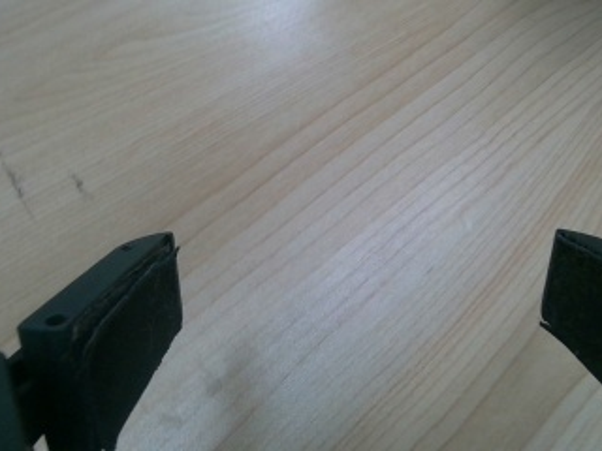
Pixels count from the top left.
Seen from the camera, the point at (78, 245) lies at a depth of 6 inches.
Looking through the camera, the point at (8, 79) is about 8 inches away.
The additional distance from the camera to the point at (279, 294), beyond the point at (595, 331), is 3 inches.
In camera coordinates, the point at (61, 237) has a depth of 6 inches.
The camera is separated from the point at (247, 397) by 5 inches.
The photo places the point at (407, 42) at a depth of 8 inches.
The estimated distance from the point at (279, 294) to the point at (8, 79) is 7 inches.
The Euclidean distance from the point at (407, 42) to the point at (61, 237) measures 7 inches.
